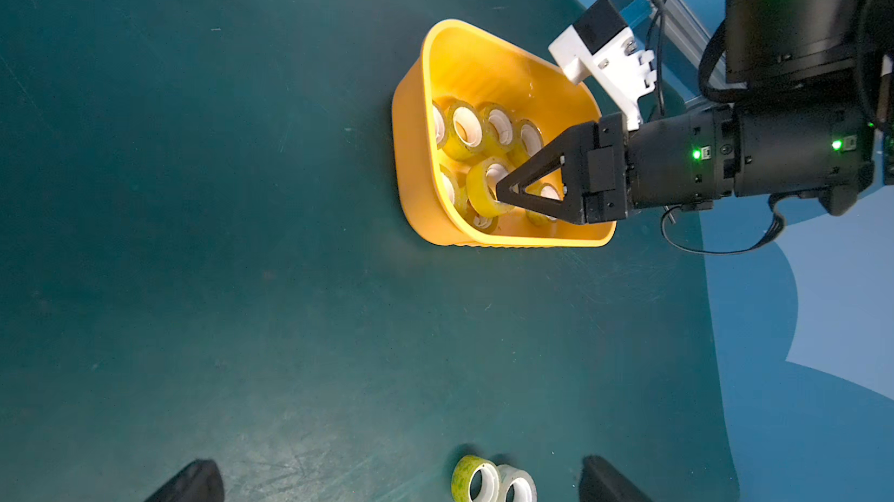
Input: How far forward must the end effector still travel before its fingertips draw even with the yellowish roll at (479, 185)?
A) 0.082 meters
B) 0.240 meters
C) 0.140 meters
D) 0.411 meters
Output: B
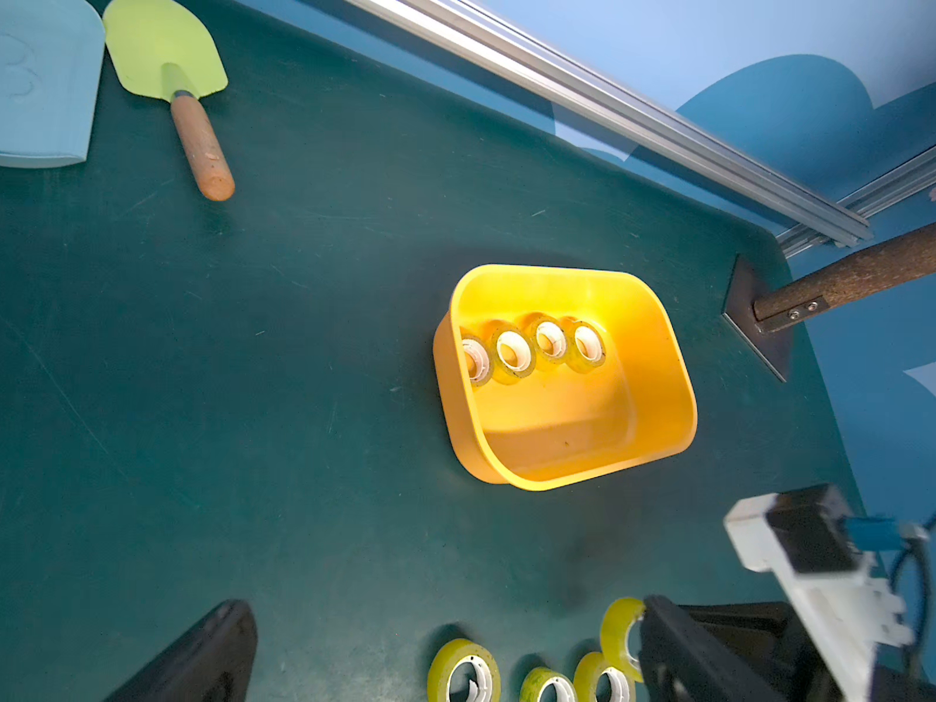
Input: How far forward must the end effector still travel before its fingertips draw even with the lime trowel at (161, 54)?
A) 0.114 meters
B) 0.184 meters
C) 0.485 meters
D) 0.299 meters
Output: D
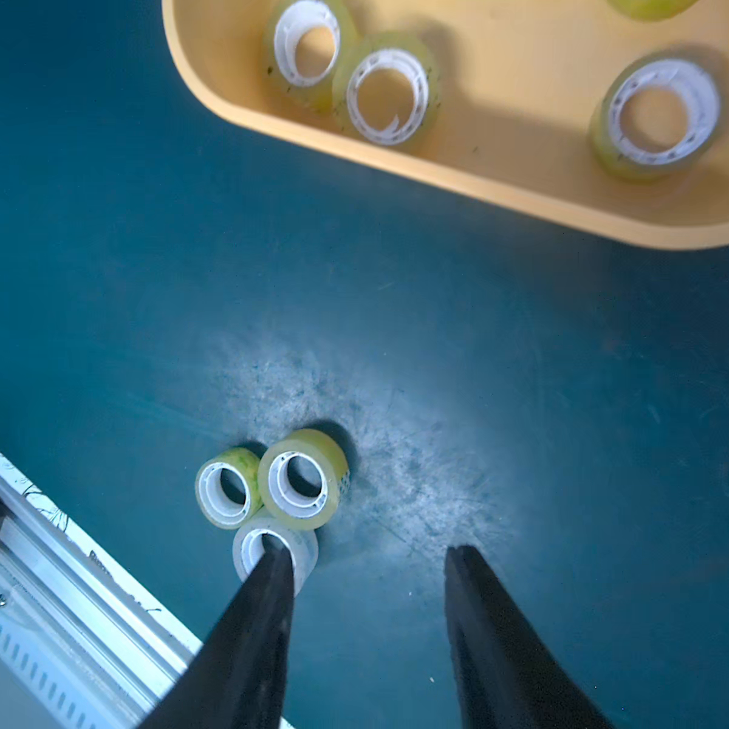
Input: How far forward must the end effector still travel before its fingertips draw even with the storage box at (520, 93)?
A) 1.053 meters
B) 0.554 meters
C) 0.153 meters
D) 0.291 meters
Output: C
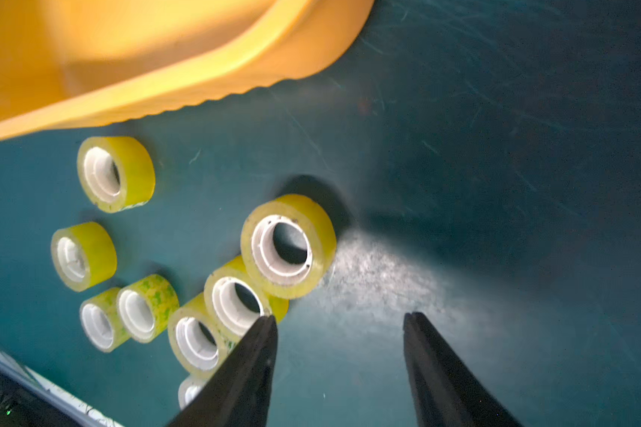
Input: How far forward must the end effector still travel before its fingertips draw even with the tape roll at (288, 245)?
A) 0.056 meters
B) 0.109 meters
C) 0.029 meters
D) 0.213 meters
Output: A
